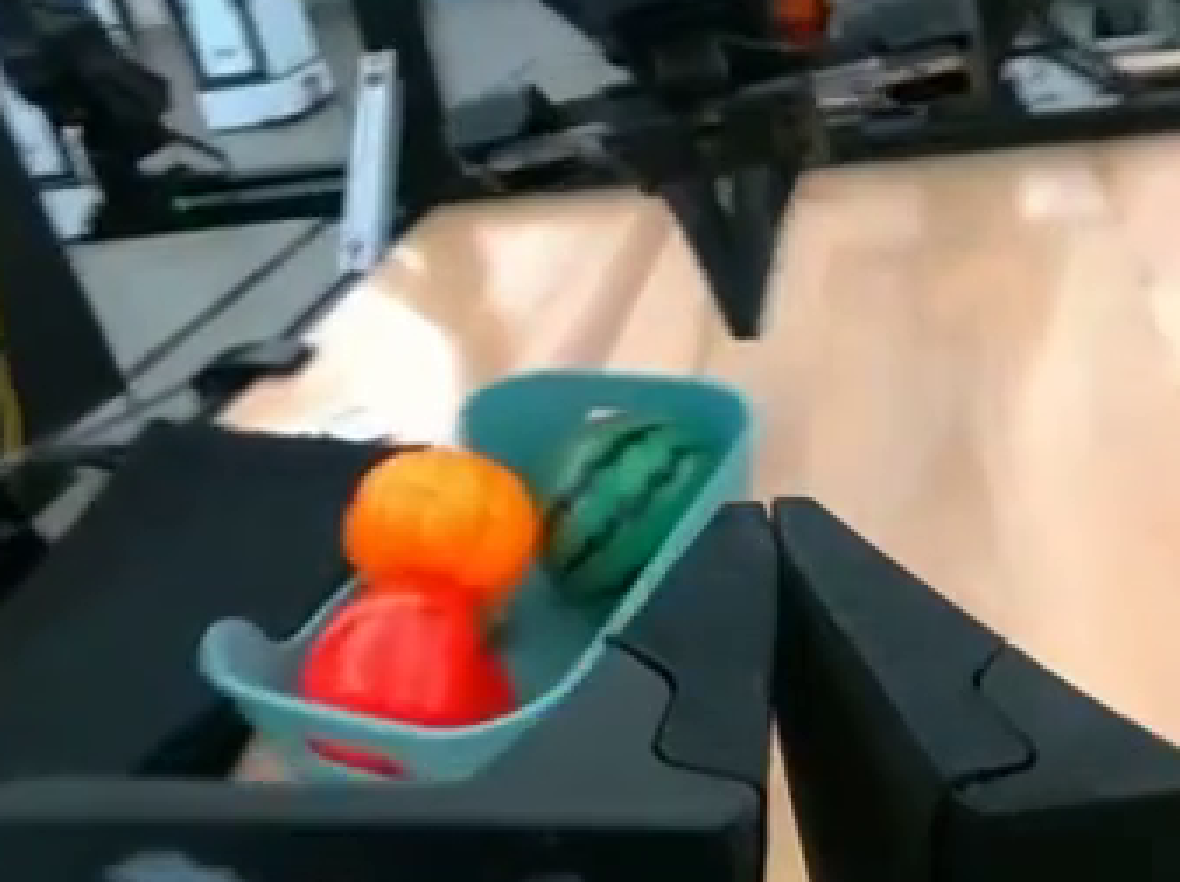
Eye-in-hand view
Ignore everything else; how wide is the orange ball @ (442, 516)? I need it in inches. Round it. 2 in
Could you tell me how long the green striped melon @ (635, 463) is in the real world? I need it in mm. 57 mm
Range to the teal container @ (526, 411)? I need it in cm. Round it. 36 cm
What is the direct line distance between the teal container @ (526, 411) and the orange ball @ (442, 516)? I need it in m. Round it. 0.07 m
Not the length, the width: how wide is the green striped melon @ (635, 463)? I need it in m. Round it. 0.04 m
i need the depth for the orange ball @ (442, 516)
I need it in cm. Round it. 30 cm
